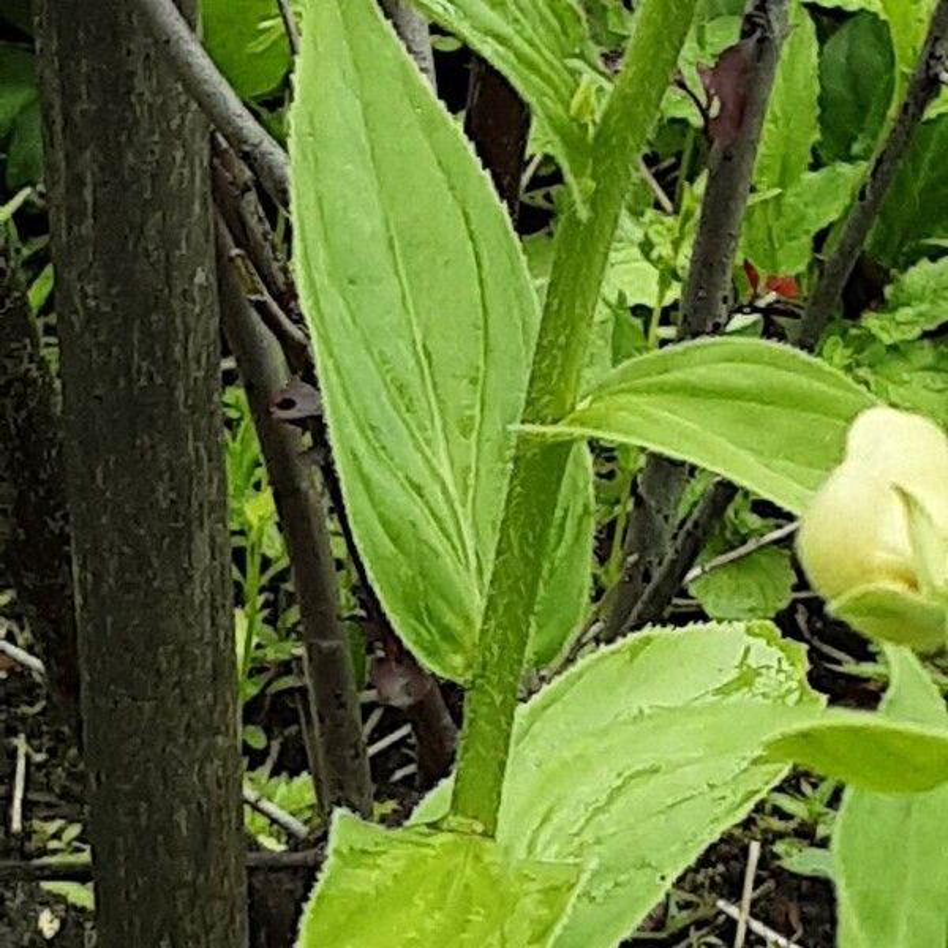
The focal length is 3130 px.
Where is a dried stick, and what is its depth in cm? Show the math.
Pixel: (302, 549)
Edges: (221, 221), (359, 809)
Apparent span = sqrt((359 - 221)^2 + (809 - 221)^2) = 604 px
Real span: about 20.5 cm
Distance = focal length * real span / apparent span = 3130 * 20.5 / 604 = 106.2 cm
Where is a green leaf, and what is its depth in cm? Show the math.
Pixel: (729, 414)
Edges: (526, 427), (849, 424)
Apparent span = sqrt((849 - 526)^2 + (427 - 424)^2) = 323 px
Real span: about 7.4 cm
Distance = focal length * real span / apparent span = 3130 * 7.4 / 323 = 71.7 cm
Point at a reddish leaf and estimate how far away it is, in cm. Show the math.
Pixel: (729, 89)
Edges: (718, 144), (741, 40)
Apparent span = sqrt((741 - 718)^2 + (144 - 40)^2) = 107 px
Real span: about 3.2 cm
Distance = focal length * real span / apparent span = 3130 * 3.2 / 107 = 93.6 cm
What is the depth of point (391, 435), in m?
0.806
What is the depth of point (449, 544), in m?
0.814
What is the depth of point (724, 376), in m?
0.727
